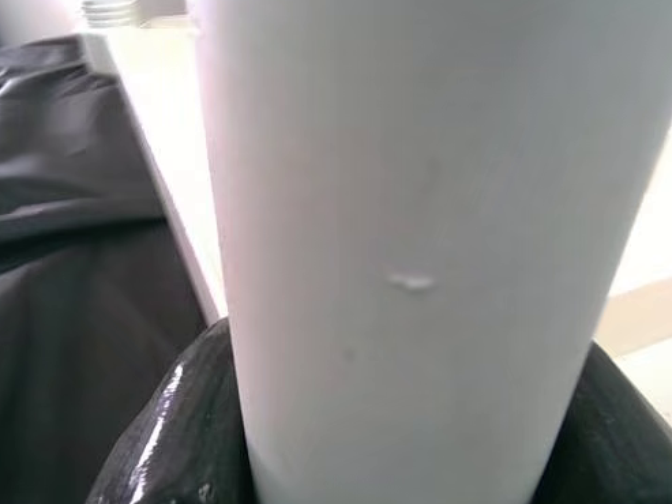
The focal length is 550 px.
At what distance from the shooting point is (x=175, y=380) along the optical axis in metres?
0.07

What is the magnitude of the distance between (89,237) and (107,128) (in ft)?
0.49

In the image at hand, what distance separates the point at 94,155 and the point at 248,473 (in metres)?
0.34

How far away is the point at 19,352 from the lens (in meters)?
0.21

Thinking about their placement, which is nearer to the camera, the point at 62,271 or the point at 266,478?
the point at 266,478

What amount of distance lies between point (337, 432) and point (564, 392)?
2.4cm

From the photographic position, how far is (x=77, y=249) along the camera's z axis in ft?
0.88

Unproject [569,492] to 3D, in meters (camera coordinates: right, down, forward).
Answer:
(0.025, 0.026, 0.058)

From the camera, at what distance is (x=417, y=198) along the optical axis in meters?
0.05

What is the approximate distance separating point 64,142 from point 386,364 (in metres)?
0.38

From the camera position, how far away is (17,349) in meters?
0.21

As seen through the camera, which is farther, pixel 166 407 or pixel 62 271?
pixel 62 271

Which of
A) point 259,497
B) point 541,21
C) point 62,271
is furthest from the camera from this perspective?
point 62,271

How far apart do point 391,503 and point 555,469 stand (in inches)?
0.75

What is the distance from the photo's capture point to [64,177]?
1.057ft

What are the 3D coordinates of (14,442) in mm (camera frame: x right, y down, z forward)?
(-108, 64, 180)

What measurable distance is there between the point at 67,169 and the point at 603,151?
340mm

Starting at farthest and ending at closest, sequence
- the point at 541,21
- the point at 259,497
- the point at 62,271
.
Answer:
1. the point at 62,271
2. the point at 259,497
3. the point at 541,21

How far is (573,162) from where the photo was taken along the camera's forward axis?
0.05m

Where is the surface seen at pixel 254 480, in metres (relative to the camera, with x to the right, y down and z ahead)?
(-0.010, 0.027, 0.064)

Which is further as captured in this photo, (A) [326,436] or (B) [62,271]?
(B) [62,271]

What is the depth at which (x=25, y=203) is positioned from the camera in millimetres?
293

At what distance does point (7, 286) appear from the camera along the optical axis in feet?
0.79
